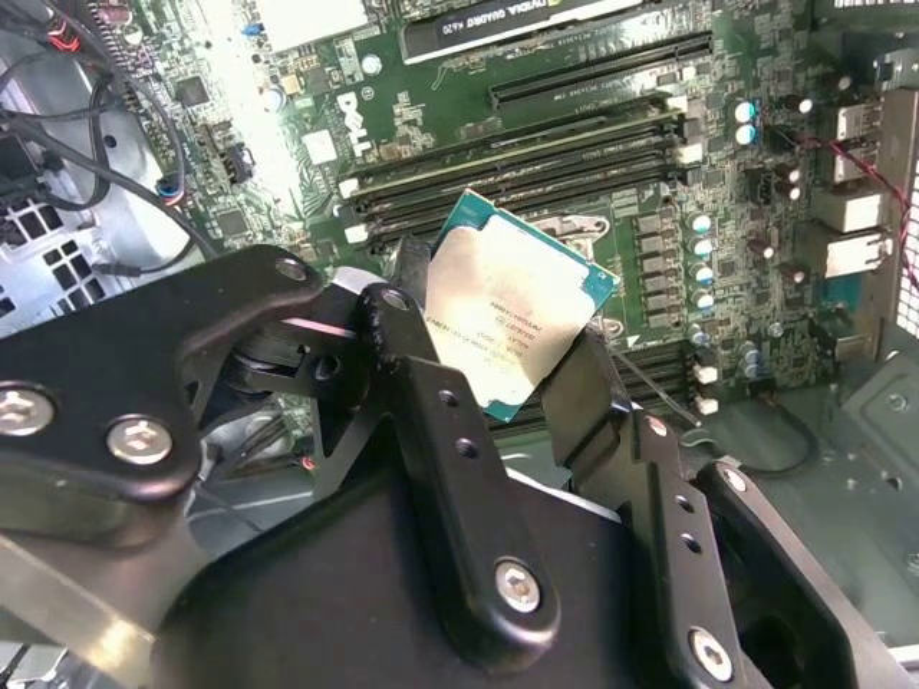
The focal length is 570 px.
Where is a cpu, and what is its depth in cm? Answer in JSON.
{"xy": [509, 303], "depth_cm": 14.2}
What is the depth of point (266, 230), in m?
0.275
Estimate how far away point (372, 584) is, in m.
0.062
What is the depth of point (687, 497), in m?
0.096
